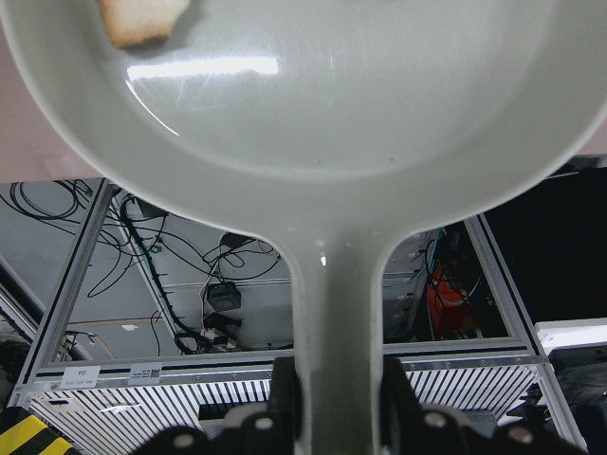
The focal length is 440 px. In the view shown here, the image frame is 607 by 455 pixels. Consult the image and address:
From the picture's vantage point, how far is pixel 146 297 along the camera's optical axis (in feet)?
6.42

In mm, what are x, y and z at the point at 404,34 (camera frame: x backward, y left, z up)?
(-196, -44, 86)

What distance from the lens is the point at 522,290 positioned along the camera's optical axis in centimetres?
112.2

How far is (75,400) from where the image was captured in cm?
100.1

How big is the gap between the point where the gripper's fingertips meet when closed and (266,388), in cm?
90.1

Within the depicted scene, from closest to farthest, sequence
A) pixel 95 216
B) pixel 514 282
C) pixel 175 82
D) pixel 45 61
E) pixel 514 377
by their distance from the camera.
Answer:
pixel 45 61 → pixel 175 82 → pixel 514 377 → pixel 514 282 → pixel 95 216

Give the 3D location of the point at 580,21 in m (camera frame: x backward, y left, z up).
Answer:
(-0.163, -0.103, 0.077)

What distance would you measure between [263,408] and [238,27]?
157 mm

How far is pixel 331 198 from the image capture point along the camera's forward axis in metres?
0.18

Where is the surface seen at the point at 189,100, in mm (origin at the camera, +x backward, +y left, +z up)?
(-197, 52, 57)

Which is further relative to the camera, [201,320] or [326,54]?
[201,320]

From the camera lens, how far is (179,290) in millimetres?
1880

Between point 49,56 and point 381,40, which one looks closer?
point 49,56

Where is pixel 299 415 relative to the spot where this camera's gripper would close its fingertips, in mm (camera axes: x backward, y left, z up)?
(20, 14, -2)

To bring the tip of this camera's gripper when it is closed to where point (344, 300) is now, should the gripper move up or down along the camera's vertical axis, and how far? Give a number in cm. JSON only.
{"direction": "up", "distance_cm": 3.3}

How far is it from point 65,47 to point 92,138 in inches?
1.68

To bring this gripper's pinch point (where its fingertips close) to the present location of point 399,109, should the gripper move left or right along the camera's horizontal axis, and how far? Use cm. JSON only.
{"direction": "right", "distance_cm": 3.1}

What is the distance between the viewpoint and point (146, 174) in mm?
156

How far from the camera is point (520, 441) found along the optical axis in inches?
4.01

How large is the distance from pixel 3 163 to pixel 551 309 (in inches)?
44.79

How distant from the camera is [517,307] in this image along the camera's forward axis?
3.580 ft

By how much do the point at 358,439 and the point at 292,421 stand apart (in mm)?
29

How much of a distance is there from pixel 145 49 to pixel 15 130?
362mm

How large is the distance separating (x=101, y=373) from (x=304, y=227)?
100.5 centimetres

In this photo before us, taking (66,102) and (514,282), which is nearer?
(66,102)

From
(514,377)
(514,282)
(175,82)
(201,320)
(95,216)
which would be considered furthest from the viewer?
(201,320)

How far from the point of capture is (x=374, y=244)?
152 millimetres
